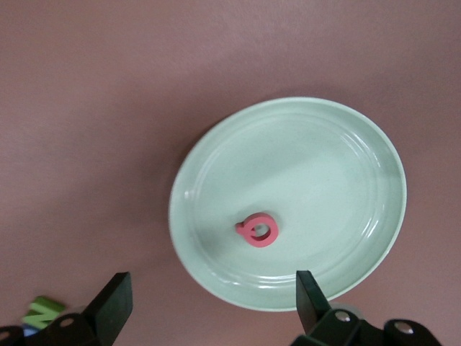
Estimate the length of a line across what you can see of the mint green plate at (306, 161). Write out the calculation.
Physical span ≈ 19.3 cm
Opposite edges: (172, 236), (402, 170)
Apparent span = √((402 − 172)² + (236 − 170)²) = 239 px
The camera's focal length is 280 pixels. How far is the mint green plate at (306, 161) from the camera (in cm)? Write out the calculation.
Distance from the camera = focal length × physical span ÷ apparent span = 280 × 19.3 ÷ 239 = 22.6 cm
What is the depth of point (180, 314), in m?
0.29
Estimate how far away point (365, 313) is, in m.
0.31
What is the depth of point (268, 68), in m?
0.21
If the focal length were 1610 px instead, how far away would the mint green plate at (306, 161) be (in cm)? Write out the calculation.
Distance from the camera = focal length × physical span ÷ apparent span = 1610 × 19.3 ÷ 239 = 130.0 cm
